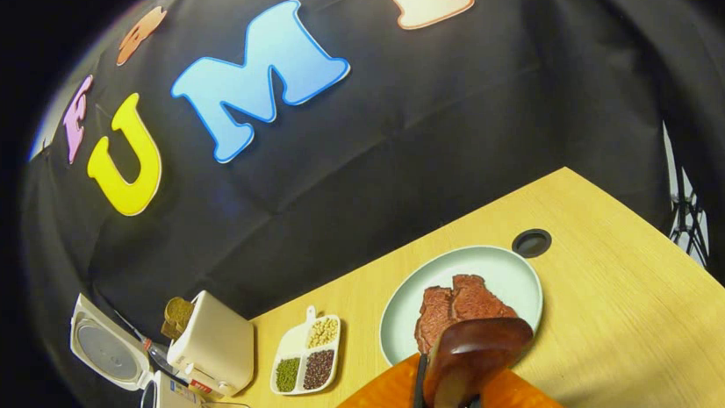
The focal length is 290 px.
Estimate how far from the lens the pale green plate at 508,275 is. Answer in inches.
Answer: It's roughly 11.3 inches from the lens.
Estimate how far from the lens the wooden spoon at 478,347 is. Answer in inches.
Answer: It's roughly 2.5 inches from the lens.
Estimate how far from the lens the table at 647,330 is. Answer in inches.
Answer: It's roughly 4.9 inches from the lens.
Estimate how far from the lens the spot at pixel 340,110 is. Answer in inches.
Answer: It's roughly 21.3 inches from the lens.
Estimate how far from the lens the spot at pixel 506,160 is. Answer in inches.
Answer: It's roughly 20.3 inches from the lens.
